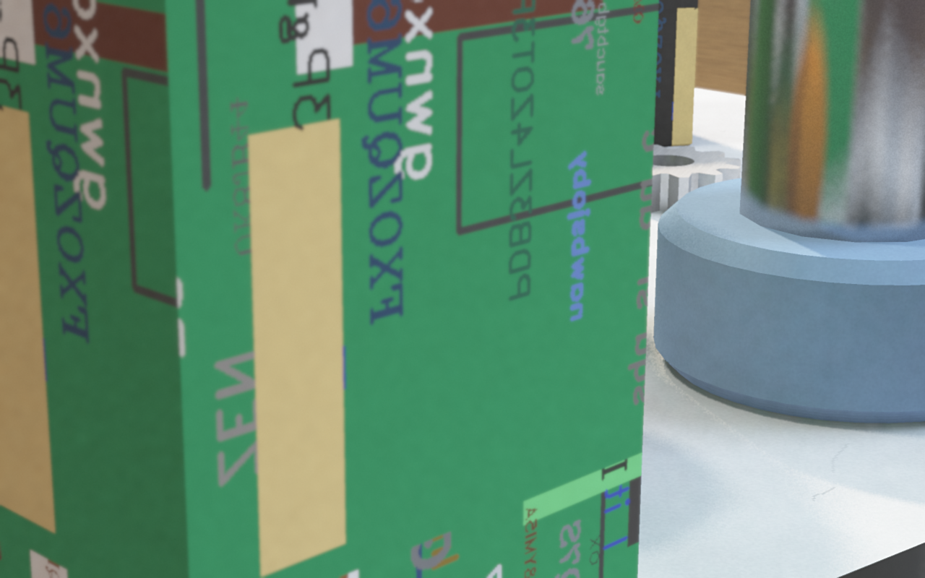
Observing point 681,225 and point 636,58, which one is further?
point 681,225

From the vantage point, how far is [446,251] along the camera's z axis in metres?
0.169

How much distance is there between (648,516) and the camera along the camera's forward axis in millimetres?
332

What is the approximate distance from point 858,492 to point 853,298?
0.143ft

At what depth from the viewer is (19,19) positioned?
156 millimetres

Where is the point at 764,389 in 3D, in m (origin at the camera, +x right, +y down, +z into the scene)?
(0.063, 0.021, 0.379)

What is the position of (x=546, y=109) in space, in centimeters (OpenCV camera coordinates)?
(0.8, -1.7, 17.5)

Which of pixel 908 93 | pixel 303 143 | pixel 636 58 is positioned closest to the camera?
pixel 303 143

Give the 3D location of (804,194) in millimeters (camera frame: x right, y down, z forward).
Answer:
(72, -20, 383)

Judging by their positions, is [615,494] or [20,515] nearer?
[20,515]

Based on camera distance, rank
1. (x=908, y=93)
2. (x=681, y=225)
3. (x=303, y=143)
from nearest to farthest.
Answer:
(x=303, y=143) → (x=908, y=93) → (x=681, y=225)

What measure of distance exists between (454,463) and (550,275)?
21 mm

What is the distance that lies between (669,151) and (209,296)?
17.10 inches

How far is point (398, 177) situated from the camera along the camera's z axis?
0.533 feet

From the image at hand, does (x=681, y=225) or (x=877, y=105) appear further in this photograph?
(x=681, y=225)

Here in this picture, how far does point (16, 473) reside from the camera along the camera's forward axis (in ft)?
0.563

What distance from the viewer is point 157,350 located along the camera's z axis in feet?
0.495

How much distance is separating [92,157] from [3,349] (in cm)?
2.6

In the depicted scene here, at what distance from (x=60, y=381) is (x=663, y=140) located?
1.588ft

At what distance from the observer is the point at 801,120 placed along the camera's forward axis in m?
0.379

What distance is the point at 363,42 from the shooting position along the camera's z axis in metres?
0.156

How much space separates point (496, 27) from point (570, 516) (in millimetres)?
54

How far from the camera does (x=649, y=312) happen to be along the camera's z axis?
45.0 centimetres
